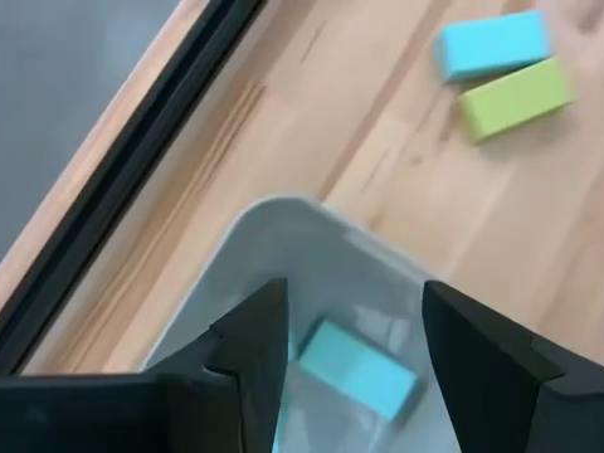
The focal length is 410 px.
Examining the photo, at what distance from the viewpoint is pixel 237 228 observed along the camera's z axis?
16.7 cm

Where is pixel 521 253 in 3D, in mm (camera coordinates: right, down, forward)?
(135, 17, 240)

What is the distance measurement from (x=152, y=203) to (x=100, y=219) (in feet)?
0.10

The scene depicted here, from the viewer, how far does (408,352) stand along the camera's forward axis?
0.23 m

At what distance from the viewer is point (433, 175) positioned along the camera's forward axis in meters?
0.24

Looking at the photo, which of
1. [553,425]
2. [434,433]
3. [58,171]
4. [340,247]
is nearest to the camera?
[553,425]

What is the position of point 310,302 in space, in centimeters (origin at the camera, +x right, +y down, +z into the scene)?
(0.5, 4.4, 23.7)

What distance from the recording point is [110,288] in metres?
0.25

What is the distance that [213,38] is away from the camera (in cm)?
24.0

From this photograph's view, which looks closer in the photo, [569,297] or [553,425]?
[553,425]

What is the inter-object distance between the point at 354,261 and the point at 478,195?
0.295 ft

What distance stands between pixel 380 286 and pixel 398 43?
15.1 centimetres

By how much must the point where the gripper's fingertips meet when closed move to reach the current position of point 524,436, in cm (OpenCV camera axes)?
(1.6, 1.2, -4.9)

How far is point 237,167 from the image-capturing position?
24.9 cm

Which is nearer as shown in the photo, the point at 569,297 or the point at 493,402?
the point at 493,402

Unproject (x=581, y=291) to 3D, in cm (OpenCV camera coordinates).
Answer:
(17.2, 4.0, 23.7)

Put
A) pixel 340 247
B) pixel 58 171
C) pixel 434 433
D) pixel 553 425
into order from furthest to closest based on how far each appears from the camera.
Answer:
pixel 58 171, pixel 434 433, pixel 340 247, pixel 553 425

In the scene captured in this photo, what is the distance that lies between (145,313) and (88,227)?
0.194 feet

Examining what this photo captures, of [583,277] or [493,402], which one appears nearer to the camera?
[493,402]

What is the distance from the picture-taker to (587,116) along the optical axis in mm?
243

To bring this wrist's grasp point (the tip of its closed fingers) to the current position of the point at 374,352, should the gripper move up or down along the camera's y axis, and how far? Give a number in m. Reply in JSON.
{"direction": "down", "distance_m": 0.050}

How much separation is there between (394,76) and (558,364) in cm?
22.2

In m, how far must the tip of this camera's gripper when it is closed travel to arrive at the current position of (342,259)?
0.12

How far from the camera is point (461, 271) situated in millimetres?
241

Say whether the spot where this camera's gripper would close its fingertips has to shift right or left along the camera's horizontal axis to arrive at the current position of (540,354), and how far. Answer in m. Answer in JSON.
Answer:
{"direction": "right", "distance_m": 0.021}

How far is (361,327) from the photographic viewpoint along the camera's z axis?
236mm

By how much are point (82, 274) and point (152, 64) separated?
130 millimetres
